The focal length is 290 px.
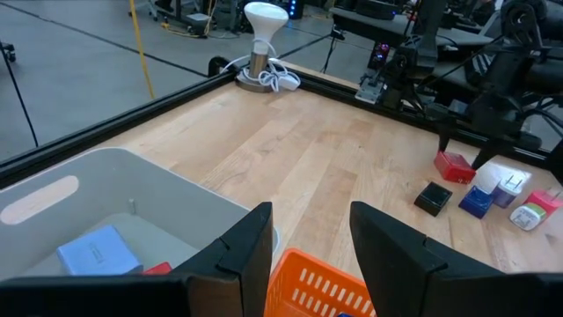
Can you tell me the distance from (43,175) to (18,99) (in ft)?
7.906

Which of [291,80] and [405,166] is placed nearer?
[405,166]

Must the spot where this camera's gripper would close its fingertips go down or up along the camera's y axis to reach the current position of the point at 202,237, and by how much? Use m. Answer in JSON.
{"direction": "down", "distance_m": 0.055}

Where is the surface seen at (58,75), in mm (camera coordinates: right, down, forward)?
(-1874, -717, 2346)

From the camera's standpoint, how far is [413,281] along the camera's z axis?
6.3cm

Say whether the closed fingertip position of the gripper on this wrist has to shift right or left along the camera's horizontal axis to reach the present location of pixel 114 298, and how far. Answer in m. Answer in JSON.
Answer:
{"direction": "left", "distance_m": 0.032}

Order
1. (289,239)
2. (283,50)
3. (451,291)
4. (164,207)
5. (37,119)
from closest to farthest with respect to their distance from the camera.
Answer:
1. (451,291)
2. (164,207)
3. (289,239)
4. (37,119)
5. (283,50)

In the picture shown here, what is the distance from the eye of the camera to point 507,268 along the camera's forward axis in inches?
13.64

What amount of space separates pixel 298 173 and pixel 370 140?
0.207m

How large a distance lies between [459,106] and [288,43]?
3.793 metres

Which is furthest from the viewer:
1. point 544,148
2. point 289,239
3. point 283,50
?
point 283,50

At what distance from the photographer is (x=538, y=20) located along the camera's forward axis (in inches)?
15.48

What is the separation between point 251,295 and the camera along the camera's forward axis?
6.9 centimetres

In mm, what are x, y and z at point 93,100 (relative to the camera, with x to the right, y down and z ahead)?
(-1415, -452, 2104)

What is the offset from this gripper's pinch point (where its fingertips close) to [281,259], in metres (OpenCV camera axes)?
(-0.012, 0.061, 0.123)

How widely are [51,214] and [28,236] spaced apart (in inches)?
0.86

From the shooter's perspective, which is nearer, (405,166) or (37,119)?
(405,166)

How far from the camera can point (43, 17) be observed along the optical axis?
11.484 ft

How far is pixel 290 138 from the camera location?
0.509 m

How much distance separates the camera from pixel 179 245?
0.290 meters

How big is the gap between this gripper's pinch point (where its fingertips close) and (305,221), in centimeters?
24.9

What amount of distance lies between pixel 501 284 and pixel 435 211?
406 millimetres

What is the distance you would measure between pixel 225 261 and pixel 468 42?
1.177m

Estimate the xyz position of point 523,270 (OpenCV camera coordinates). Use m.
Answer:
(0.297, 0.135, 0.349)

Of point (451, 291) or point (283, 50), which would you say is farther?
point (283, 50)

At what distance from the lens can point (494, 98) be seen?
1.412ft

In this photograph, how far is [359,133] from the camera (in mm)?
575
